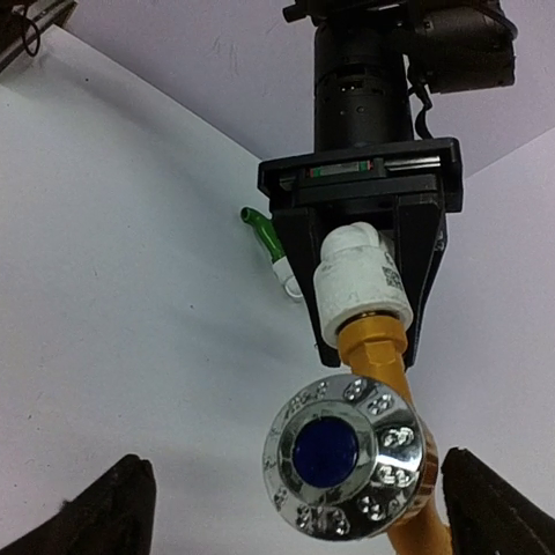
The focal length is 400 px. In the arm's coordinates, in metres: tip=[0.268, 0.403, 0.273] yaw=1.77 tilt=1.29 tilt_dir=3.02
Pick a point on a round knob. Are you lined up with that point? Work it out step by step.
Round knob: at (348, 451)
Spot straight below the gripper: (304, 477)
Offset right in the picture ≈ -0.005 m (as if seen from straight overhead; perspective puts the point's pixel right of the landing spot)
Offset up in the picture ≈ 0.003 m
Picture right, in the arm's axes = (cos(yaw), sin(yaw)) = (cos(1.77), sin(1.77)) = (-0.198, 0.980)
Picture up, in the arm's axes = (-sin(yaw), cos(yaw)) = (-0.980, -0.198)
Move = offset right × picture right + offset up × picture up = -0.005 × (-0.198, 0.980) + 0.003 × (-0.980, -0.198) = (-0.002, -0.005) m
Target = tip + move = (0.268, 0.403) + (-0.002, -0.005) = (0.266, 0.398) m
Length of the move = √((-0.002)² + (-0.005)²) = 0.005 m
Lined up (within 0.02 m)? 0.005 < 0.02, so yes
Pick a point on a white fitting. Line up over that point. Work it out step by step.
White fitting: at (356, 276)
Spot straight below the gripper: (304, 477)
Offset right in the picture ≈ 0.020 m
Offset up in the picture ≈ 0.074 m
Picture right, in the arm's axes = (cos(yaw), sin(yaw)) = (cos(1.77), sin(1.77)) = (-0.198, 0.980)
Picture up, in the arm's axes = (-sin(yaw), cos(yaw)) = (-0.980, -0.198)
Move = offset right × picture right + offset up × picture up = 0.020 × (-0.198, 0.980) + 0.074 × (-0.980, -0.198) = (-0.076, 0.005) m
Target = tip + move = (0.268, 0.403) + (-0.076, 0.005) = (0.192, 0.408) m
Length of the move = √((-0.076)² + 0.005²) = 0.076 m
Lined up before the move (within 0.02 m)? 0.076 ≥ 0.02, so no
